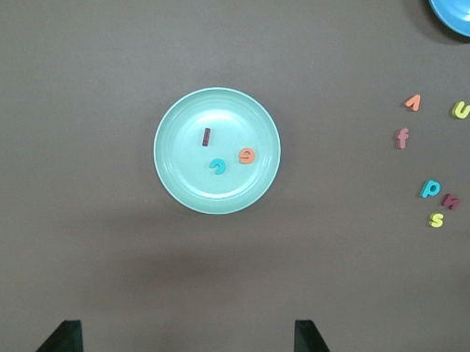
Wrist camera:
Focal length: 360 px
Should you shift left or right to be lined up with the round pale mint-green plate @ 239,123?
right
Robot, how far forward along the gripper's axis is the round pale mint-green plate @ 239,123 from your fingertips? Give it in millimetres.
421
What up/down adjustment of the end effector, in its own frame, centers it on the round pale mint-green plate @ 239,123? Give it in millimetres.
135 up
